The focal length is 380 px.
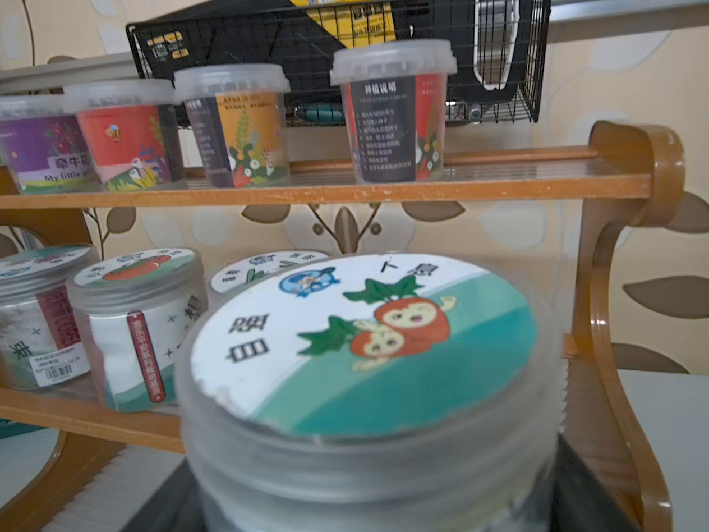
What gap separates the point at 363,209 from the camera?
530 mm

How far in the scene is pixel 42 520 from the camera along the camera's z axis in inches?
15.31

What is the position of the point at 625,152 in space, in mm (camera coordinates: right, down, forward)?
(135, -53, 178)

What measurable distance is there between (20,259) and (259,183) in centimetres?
23.8

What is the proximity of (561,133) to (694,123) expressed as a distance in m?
0.130

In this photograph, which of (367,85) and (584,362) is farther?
(584,362)

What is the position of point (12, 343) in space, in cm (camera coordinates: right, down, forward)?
(-26.1, 5.4, 30.3)

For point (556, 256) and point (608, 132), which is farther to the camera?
point (556, 256)

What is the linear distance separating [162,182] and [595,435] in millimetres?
315

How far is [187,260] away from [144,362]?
6.9cm

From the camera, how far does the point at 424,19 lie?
290 millimetres

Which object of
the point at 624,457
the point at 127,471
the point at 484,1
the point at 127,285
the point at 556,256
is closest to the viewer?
the point at 624,457

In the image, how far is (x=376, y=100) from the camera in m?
0.188

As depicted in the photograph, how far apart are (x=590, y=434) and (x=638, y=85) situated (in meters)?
0.362

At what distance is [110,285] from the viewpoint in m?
0.248

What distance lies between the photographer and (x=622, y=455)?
185 mm

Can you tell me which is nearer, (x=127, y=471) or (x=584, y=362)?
(x=584, y=362)

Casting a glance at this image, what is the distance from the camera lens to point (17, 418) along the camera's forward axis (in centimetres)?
28.3

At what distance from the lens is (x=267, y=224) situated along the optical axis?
58.4cm

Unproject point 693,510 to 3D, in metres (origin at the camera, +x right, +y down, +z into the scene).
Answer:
(0.291, 0.196, 0.321)

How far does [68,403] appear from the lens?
0.287m

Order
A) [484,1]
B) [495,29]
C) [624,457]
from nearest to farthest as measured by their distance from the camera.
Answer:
[624,457]
[484,1]
[495,29]

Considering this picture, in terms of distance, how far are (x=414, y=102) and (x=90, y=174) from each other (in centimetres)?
28.8
